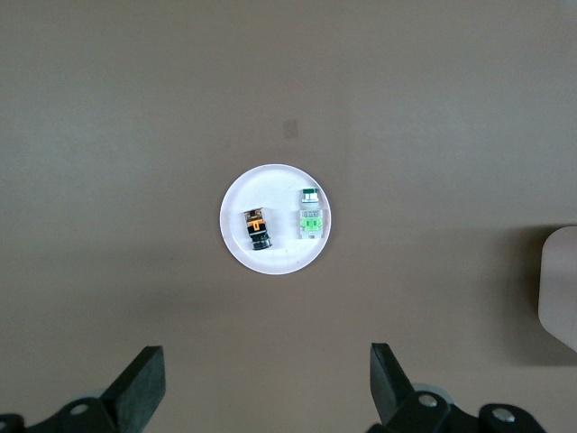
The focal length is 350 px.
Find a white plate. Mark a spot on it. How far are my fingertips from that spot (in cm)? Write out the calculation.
Where the fingertips would meet: at (269, 352), depth ≈ 16.4 cm
White plate: at (271, 187), depth ≈ 58.9 cm
Ahead = object depth − fingertip depth = 58.9 − 16.4 = 42.5 cm
Right of the fingertips ≈ -2.2 cm
Down from the fingertips ≈ -11.8 cm
Straight-line distance = √(ahead² + right² + down²) = √(42.5² + (-2.2)² + (-11.8)²) = 44.2 cm
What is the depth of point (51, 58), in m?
0.564
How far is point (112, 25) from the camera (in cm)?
55.9
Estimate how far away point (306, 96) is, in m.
0.574
